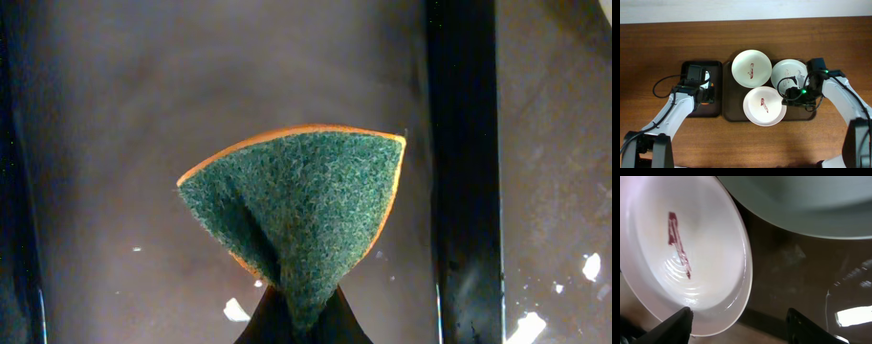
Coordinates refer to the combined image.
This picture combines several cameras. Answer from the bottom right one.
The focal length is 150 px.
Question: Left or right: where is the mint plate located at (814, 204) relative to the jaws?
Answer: right

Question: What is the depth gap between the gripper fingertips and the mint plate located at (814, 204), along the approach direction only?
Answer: 4.4 cm

